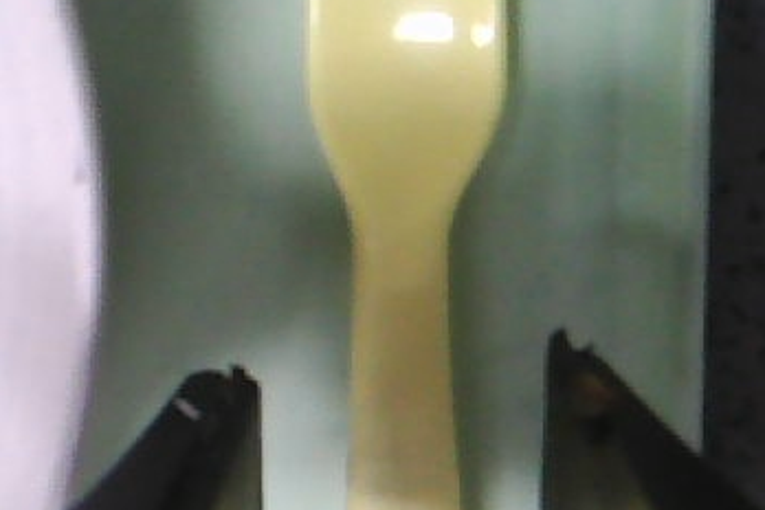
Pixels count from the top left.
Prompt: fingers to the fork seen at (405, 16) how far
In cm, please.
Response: about 5 centimetres

